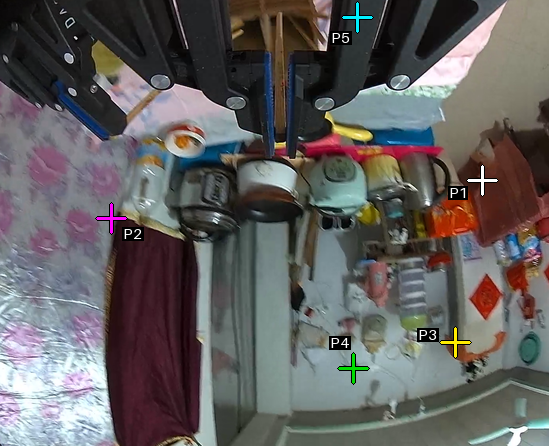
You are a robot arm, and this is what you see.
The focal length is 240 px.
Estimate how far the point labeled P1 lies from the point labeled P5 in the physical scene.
It's about 2.15 metres.
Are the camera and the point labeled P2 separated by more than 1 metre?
No.
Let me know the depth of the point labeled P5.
Maybe 0.04 metres.
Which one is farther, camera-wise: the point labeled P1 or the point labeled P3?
The point labeled P3, I'd say.
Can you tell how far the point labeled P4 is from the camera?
1.92 metres.
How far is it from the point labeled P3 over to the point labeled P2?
My estimate is 2.66 metres.
